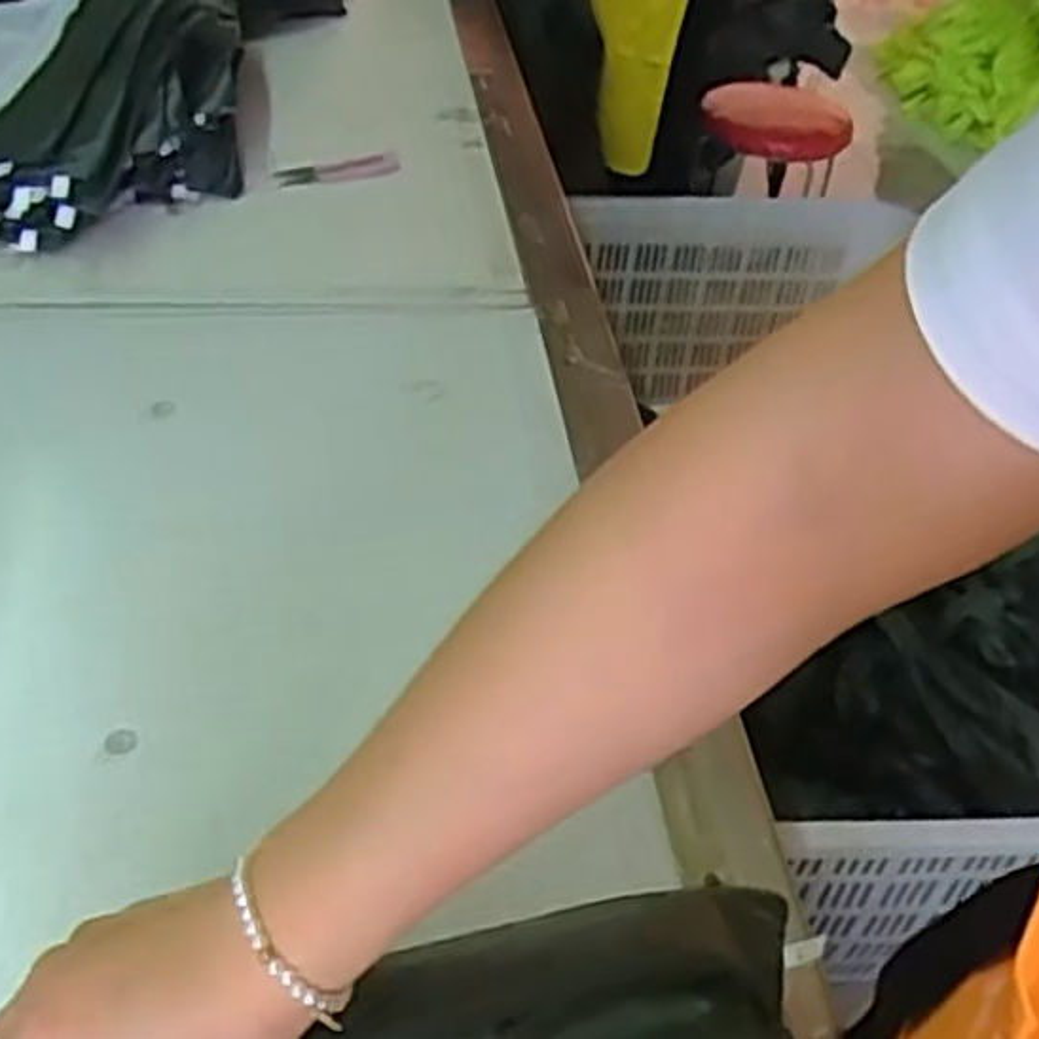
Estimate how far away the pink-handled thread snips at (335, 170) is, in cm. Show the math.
Edges: (274, 181), (399, 161)
Real size ~ 10.1 cm
Apparent size = sqrt((399 - 274)**2 + (181 - 161)**2) = 127 px
Focal length ~ 1180 px
Distance from the camera = focal length * real size / apparent size = 1180 * 10.1 / 127 = 93.8 cm
